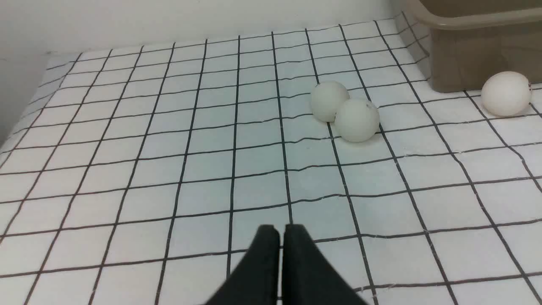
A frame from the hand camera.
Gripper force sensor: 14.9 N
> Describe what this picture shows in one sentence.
Three whitish, rounded objects and a brown container sit on a white surface marked with dark grid lines, with a dark gripper visible at the bottom edge.
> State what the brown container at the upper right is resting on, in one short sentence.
The brown container is resting on a white surface with a dark grid.
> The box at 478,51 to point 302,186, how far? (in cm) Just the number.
20.0
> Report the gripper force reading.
14.9 N
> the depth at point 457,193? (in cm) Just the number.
29.4
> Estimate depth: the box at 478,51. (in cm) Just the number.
34.3
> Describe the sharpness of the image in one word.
Soft
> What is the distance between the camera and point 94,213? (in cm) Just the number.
32.3
